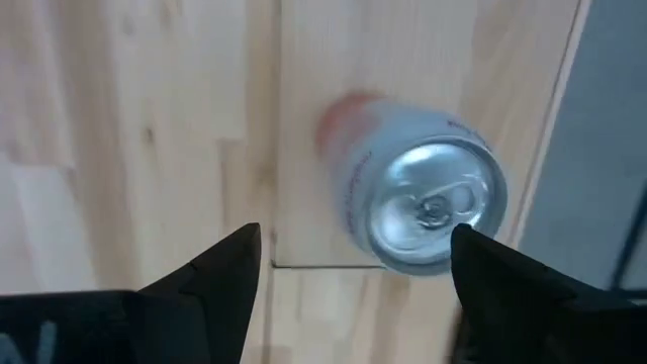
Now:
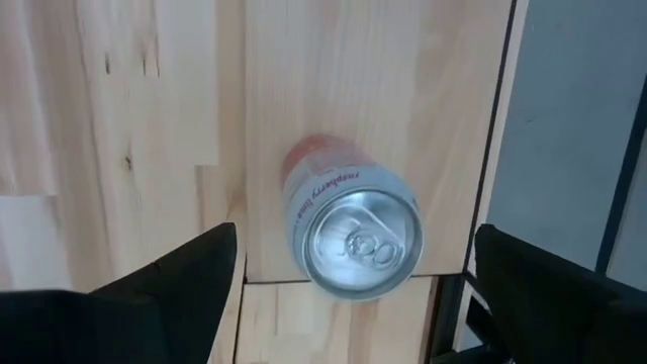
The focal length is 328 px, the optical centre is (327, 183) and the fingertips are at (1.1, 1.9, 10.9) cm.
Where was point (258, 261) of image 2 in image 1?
[286, 243]
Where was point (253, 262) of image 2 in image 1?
[281, 244]
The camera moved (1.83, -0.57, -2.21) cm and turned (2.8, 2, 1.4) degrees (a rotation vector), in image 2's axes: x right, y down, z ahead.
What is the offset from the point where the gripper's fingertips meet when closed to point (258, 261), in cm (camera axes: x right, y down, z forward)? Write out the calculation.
Same point in image 1: (286, 243)
Lens distortion: small
Without the rotation = (286, 243) rotated by (-2.8, -2, -1.4) degrees = (276, 261)
Parallax in x = 276 − 258 = 18 px
Pixels from centre = 276 − 327 = -51 px
Depth = (focal length × move right − pixels from centre × move ahead) ÷ parallax = (328 × 1.83 − (-51) × (-2.21)) ÷ 18 = (600.24 − 112.71) ÷ 18 = 487.53 ÷ 18 = 27.1 cm
Right of the camera = (x − centre x) × depth ÷ focal length = (258 − 327) × 27.1 ÷ 328 = -5.7 cm
Down from the camera = (y − centre y) × depth ÷ focal length = (261 − 183) × 27.1 ÷ 328 = 6.4 cm
From the fingertips = (right, down, depth) − fingertips = (-5.7, 6.4, 27.1) − (1.1, 1.9, 10.9) = (-6.8, 4.5, 16.2) cm
If I closed now, would that point be between the fingertips? no
